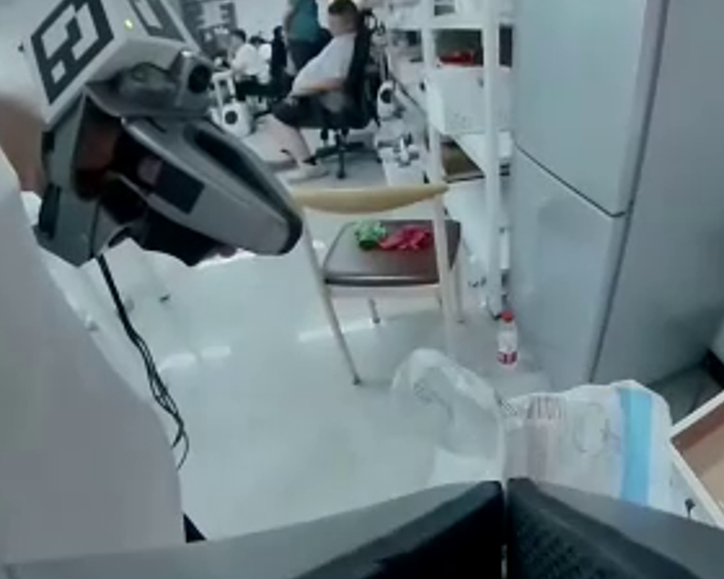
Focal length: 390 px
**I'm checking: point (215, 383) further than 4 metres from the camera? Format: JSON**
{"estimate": false}

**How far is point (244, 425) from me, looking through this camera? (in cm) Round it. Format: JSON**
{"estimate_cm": 149}

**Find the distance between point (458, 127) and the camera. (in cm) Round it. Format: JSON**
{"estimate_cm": 151}

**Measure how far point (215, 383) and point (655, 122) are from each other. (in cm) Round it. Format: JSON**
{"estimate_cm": 176}

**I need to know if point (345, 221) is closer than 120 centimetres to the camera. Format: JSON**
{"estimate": false}

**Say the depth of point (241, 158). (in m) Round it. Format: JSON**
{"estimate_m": 0.26}

